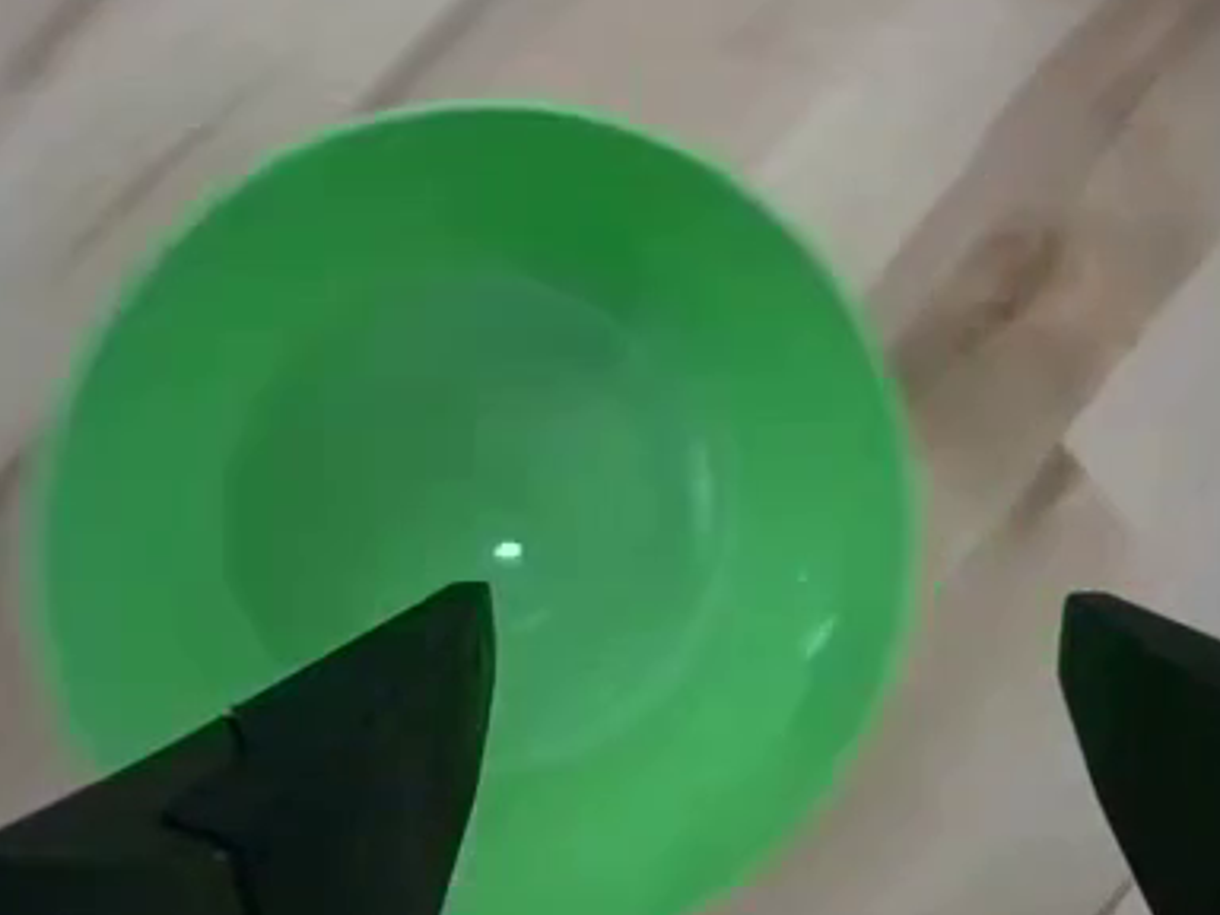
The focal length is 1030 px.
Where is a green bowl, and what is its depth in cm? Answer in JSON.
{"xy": [462, 474], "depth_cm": 17.8}
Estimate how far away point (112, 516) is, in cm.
13.5
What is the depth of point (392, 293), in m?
0.170
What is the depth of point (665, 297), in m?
0.171
